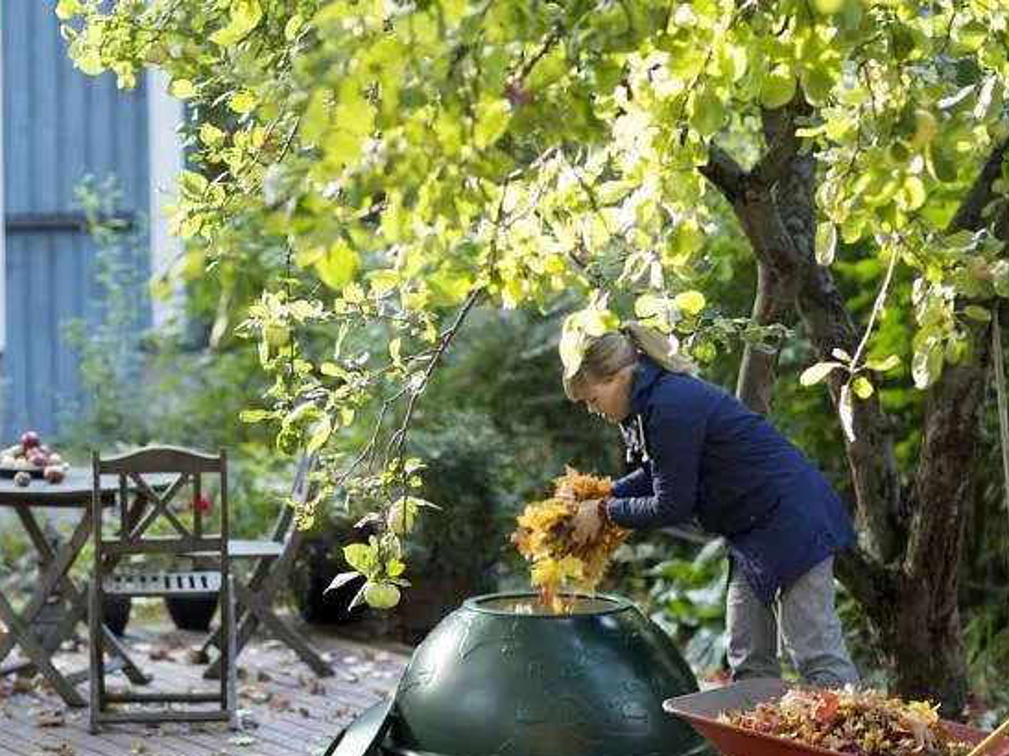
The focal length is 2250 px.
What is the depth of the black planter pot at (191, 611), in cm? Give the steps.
Edges: (165, 607), (217, 607)
Physical span: about 24.0 cm
Span in the image = 217 - 165 = 52 px
Depth = focal length * physical span / span in the image = 2250 * 24.0 / 52 = 1038.5 cm
